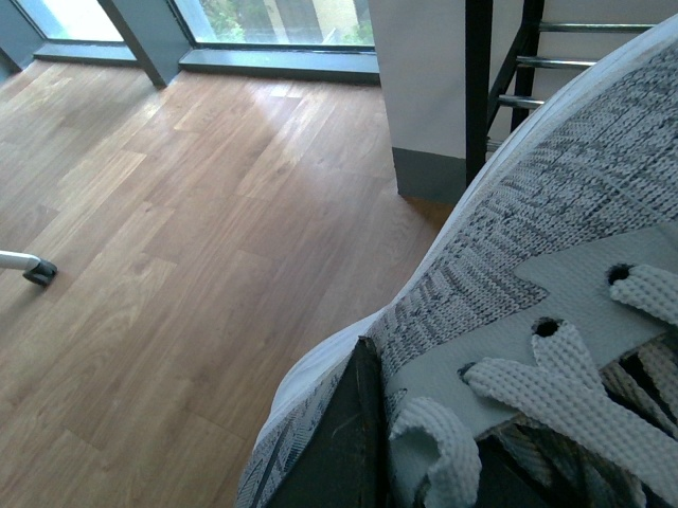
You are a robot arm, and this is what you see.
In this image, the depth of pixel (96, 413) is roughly 735 mm.
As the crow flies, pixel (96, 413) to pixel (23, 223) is 698 mm.
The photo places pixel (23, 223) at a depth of 1141 mm.
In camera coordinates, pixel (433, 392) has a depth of 71 mm.
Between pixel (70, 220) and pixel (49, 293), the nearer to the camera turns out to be pixel (49, 293).
